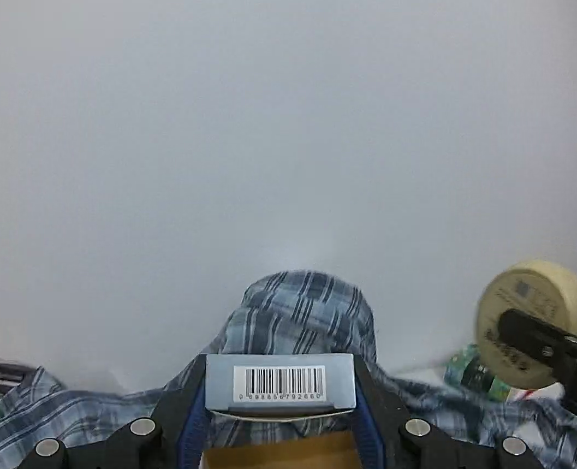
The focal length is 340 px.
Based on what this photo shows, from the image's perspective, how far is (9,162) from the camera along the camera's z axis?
1.068 feet

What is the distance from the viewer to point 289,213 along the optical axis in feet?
1.469

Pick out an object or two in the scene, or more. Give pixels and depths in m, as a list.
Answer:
- small barcoded carton (280,383): 0.096 m

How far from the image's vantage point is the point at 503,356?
14.3 centimetres

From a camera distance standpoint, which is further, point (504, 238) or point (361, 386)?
point (504, 238)

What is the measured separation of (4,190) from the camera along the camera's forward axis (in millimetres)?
331

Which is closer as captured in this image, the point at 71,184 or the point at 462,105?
the point at 71,184

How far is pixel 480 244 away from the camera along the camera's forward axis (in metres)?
0.547

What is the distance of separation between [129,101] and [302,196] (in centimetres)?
25.8

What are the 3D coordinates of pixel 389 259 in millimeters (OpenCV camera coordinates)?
(156, 36, 503)

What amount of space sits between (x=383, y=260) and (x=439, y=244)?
112 millimetres

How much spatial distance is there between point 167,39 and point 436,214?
46.8 centimetres

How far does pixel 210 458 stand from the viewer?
1.034ft

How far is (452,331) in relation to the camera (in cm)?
57.9

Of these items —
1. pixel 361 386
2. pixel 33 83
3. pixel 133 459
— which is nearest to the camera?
pixel 133 459

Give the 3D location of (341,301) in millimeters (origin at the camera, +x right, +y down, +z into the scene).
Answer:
(57, 71, 355)

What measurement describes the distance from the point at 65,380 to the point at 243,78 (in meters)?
0.510

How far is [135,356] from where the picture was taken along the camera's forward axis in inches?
16.96
